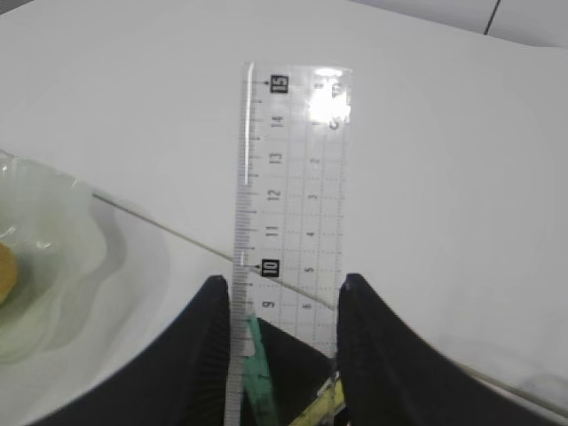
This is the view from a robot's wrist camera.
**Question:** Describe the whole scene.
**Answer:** A transparent ruler with black markings stands upright between two dark gripper fingers, in front of a plain white background. A pale, translucent bowl-like container with something orange-yellow in it is partly visible at the left edge. Low in the middle, between the fingers, there are dark, green and yellow items.

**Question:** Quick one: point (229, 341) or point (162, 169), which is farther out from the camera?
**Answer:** point (162, 169)

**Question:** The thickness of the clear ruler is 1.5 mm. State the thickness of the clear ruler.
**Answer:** 1.5 mm

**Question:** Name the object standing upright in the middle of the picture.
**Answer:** A clear plastic ruler

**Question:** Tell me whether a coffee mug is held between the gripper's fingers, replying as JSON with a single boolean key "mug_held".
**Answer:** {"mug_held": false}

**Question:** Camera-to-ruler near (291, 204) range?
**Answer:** 12 centimetres

